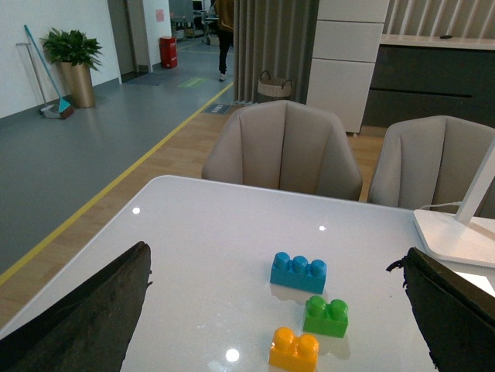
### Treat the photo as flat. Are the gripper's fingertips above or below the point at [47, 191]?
below

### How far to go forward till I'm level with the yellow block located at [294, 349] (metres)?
0.17 m

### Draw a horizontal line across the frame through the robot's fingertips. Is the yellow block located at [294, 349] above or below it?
below

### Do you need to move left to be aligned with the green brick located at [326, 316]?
no

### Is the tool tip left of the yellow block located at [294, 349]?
yes

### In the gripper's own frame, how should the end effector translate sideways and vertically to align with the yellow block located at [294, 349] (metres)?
right: 0.05 m; down: 0.32 m

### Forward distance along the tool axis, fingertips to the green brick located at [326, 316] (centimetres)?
22 cm

